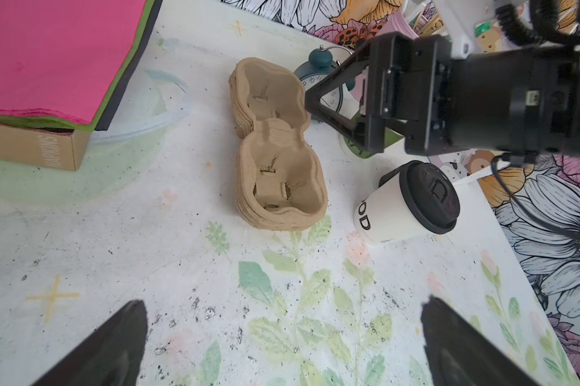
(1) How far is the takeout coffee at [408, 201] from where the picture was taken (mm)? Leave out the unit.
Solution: 332
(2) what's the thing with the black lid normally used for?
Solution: It's a disposable cup for carrying and drinking hot drinks like coffee.
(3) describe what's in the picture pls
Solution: A black robot gripper hangs over a white table with a leaf pattern, near a brown molded-pulp carrier, a white cup with a black lid, and a stack of pink, green and black sheets on a cardboard box.
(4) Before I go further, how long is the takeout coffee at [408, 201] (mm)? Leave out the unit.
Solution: 130
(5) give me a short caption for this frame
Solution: A robot gripper reaches over a floral-print tabletop cluttered with everyday items.
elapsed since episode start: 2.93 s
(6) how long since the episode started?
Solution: 2.93 s
